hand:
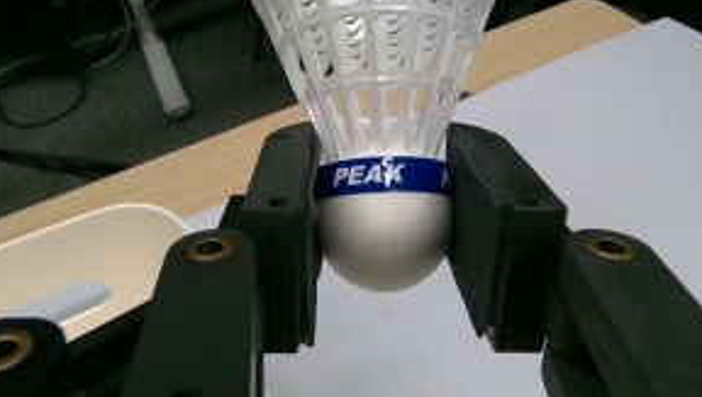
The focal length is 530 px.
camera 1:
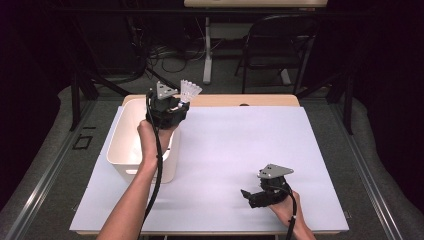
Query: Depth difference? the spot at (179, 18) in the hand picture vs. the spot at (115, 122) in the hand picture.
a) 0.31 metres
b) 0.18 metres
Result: a) 0.31 metres
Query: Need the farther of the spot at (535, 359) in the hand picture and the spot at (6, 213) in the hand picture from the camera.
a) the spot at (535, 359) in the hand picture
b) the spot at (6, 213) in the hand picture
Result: b) the spot at (6, 213) in the hand picture
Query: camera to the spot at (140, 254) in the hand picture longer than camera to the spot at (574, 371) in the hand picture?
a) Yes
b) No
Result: a) Yes
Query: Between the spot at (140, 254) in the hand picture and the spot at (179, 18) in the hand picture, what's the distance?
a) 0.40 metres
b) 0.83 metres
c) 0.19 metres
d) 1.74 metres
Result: d) 1.74 metres
